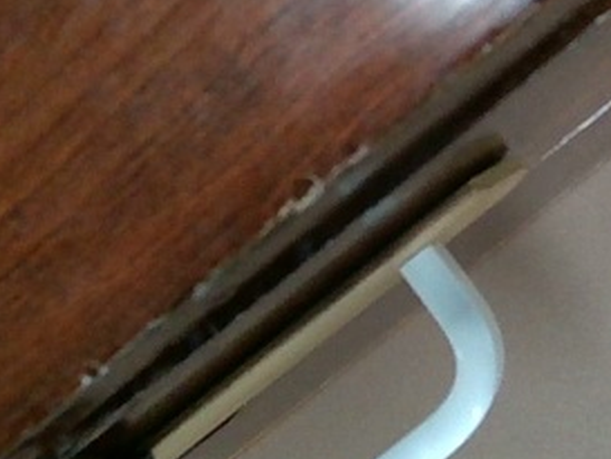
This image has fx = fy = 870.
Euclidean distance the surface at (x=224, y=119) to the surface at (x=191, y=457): 12.3 centimetres
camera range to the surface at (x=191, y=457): 20.9 centimetres
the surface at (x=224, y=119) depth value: 10.5 centimetres
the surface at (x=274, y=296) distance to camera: 12.9 centimetres
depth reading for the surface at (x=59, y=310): 11.2 centimetres
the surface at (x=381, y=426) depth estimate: 31.5 centimetres
